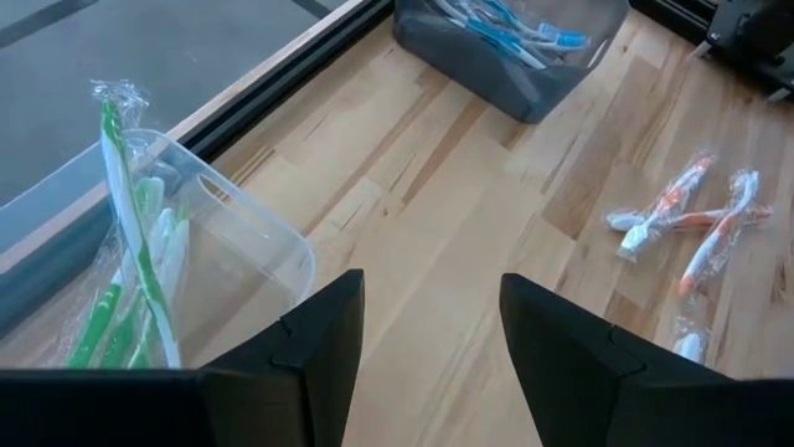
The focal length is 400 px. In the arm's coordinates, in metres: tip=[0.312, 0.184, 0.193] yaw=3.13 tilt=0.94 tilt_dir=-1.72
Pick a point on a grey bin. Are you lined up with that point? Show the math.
Grey bin: pixel (491, 42)
Where the gripper would land if lowered straight down: (365, 406)
Gap right in the image ~ 0.099 m
Gap up in the image ~ 0.314 m
Image right, in the arm's axes = (cos(yaw), sin(yaw)) = (cos(3.13), sin(3.13)) = (-1.000, 0.012)
Image up, in the arm's axes = (-sin(yaw), cos(yaw)) = (-0.012, -1.000)
Move = gap right * image right + gap up * image up = 0.099 * (-1.000, 0.012) + 0.314 * (-0.012, -1.000) = (-0.103, -0.313) m
New position = tip + move = (0.312, 0.184) + (-0.103, -0.313) = (0.209, -0.129) m
Distance to move = sqrt((-0.103)**2 + (-0.313)**2) = 0.330 m
Lined up (within 0.02 m)? 0.330 >= 0.02, so no
